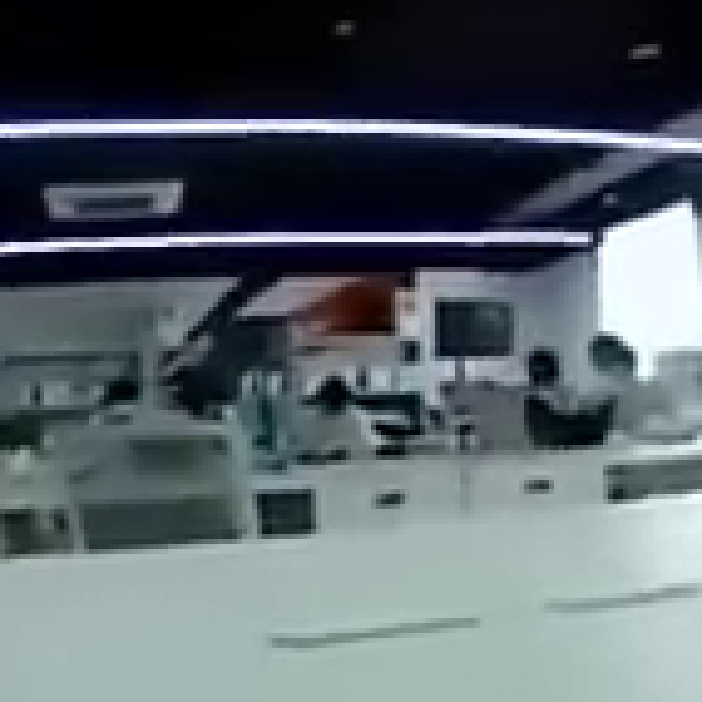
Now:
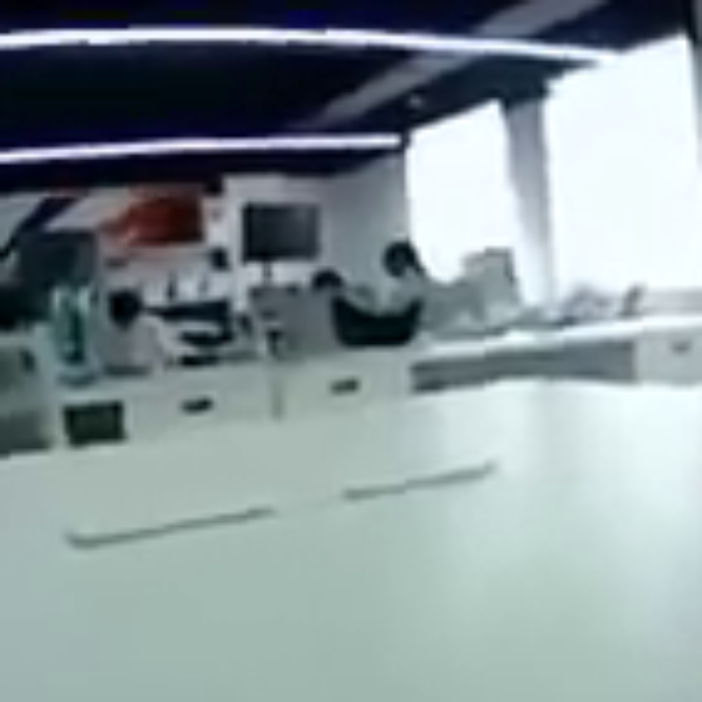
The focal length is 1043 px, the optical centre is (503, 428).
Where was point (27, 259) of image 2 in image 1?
[219, 343]
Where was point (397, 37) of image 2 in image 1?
[588, 134]
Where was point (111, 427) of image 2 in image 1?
[301, 516]
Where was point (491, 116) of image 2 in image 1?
[683, 215]
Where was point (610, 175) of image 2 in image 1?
out of view
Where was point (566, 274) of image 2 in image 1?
out of view
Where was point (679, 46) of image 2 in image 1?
out of view
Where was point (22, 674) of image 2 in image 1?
out of view
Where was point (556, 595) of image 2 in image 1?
out of view
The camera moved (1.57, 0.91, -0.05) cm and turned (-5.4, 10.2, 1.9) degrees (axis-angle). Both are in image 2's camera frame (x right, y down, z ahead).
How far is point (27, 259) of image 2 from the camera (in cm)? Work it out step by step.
Same point in image 1: (219, 343)
Lens distortion: too large to triangulate
Depth by eye ≈ 559.8 cm
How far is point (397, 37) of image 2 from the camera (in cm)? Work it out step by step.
Same point in image 1: (588, 134)
Lens distortion: too large to triangulate
Depth by eye ≈ 543.2 cm
